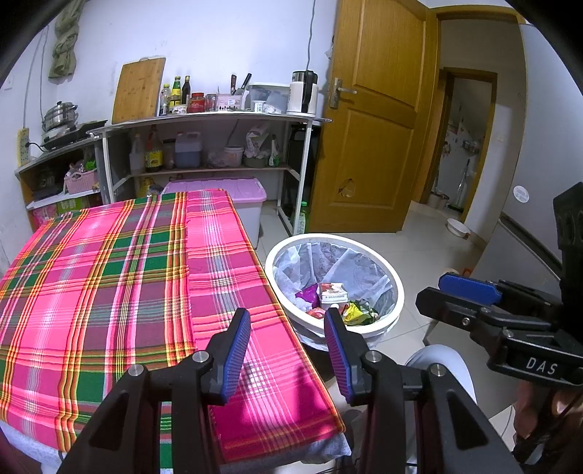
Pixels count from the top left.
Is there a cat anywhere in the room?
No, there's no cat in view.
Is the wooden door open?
Yes, it's open.
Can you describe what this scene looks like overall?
It looks like a kitchen area, with a large surface covered in plaid cloth on the left and a shelving unit holding bottles, jars and containers behind it. A round white bin lined with a clear bag sits on the floor near an open wooden door. Black gripper parts show along the bottom and right edges.
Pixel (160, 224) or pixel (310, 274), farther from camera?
pixel (310, 274)
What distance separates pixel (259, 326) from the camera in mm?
231
